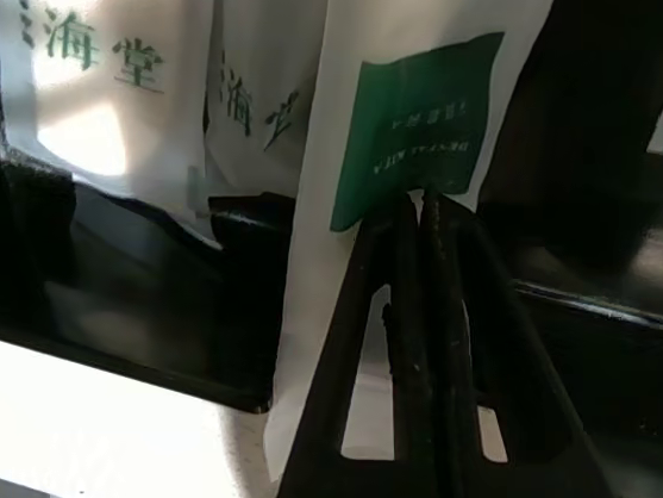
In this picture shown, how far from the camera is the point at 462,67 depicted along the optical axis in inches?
4.49

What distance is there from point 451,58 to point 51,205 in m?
0.098

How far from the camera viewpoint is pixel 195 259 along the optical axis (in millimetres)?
162

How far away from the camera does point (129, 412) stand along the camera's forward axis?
0.239 meters

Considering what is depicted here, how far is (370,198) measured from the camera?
0.402ft

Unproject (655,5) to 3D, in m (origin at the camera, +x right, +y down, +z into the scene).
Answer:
(0.046, -0.035, 0.110)

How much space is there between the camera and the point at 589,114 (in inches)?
4.95

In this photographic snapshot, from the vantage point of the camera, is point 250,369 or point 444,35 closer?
point 444,35

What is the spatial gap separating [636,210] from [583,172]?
0.012 metres

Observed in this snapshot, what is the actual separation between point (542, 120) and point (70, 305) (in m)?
0.094

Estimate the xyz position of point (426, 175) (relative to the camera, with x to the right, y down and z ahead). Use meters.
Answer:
(0.016, -0.012, 0.126)

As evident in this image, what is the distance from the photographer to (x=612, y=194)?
136mm

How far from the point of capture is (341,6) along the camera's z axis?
0.340 feet

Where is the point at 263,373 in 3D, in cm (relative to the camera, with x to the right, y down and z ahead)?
(-1.2, 2.3, 14.2)

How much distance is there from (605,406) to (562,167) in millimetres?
45

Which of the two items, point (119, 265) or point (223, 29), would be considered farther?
point (119, 265)

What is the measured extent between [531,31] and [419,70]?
2.0 cm

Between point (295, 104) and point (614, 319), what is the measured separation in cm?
7.9

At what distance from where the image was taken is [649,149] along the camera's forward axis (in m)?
0.125

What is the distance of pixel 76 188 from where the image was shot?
0.570 feet
